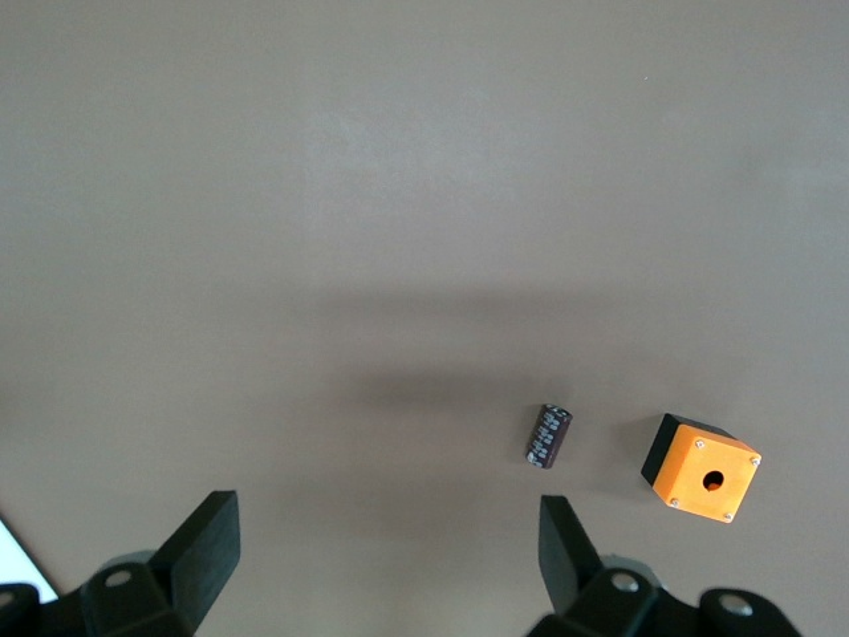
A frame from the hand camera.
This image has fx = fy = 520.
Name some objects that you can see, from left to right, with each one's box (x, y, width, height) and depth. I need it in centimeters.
- black cylindrical capacitor: [525, 403, 47, 65]; 52.6 cm
- orange and black box: [642, 414, 119, 109]; 49.6 cm

